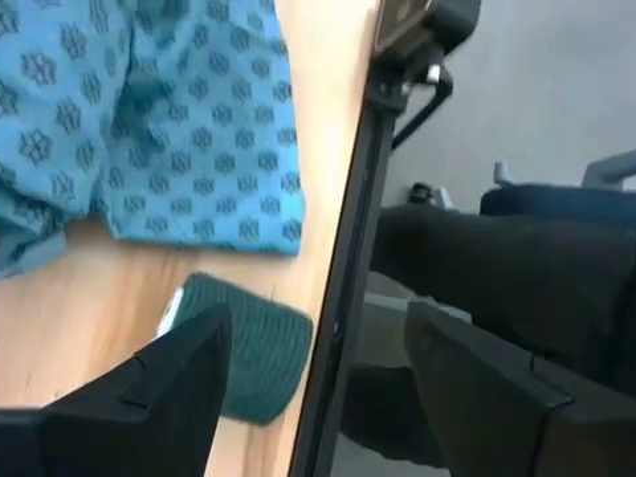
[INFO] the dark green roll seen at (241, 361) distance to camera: 151 mm.
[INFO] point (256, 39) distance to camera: 198 mm.
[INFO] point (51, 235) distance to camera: 150 mm.
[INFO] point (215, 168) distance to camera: 195 mm.
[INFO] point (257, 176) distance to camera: 197 mm.
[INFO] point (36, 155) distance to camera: 120 mm.
